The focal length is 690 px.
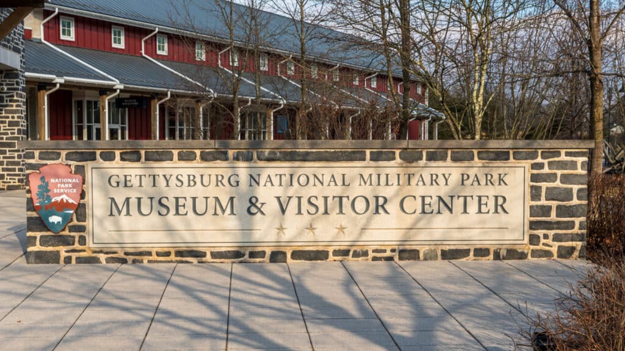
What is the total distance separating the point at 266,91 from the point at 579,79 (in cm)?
1307

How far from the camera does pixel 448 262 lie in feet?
27.1

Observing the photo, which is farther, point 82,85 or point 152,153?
point 82,85

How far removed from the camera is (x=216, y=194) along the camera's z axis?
8.21m

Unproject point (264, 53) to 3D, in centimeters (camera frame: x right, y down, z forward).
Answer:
(-170, -434, 2436)

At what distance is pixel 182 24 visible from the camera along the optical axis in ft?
81.5

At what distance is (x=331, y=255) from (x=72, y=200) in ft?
10.2

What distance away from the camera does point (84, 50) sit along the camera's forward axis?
24531 millimetres

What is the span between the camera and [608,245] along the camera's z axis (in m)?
8.88

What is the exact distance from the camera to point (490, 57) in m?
13.2

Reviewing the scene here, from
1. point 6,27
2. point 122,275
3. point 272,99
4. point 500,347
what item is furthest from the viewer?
point 272,99

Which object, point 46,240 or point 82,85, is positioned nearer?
point 46,240

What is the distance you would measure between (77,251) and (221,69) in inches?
560

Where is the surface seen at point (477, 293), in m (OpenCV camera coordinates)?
(1.60, 1.14, 6.64)

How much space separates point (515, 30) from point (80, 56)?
15776mm

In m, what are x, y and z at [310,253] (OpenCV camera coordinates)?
(-0.02, 0.95, 8.30)

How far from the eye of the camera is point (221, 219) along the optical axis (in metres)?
8.22

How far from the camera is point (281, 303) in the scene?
245 inches

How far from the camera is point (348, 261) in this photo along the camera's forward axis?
8.33m

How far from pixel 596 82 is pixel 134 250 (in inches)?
378

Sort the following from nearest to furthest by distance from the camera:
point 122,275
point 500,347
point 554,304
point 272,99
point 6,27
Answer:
point 500,347 → point 554,304 → point 122,275 → point 6,27 → point 272,99

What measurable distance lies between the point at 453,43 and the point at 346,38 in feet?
6.45

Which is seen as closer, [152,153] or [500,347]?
[500,347]
